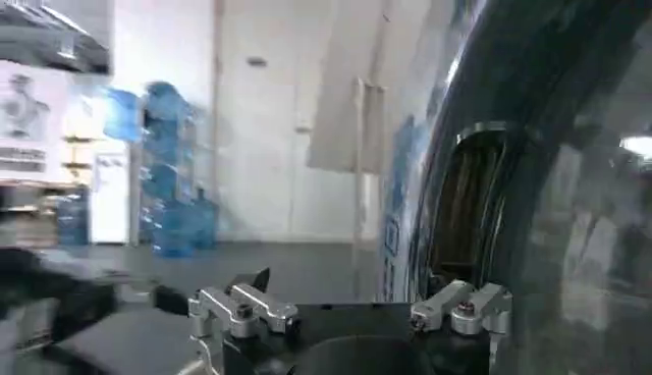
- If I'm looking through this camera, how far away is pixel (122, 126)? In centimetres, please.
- It's roughly 161.8 centimetres from the lens.
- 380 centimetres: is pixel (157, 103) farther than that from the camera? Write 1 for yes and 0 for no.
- 0
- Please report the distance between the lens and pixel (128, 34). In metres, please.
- Close to 1.726 metres.
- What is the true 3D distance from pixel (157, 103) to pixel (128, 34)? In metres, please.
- About 0.443 metres, straight-line.
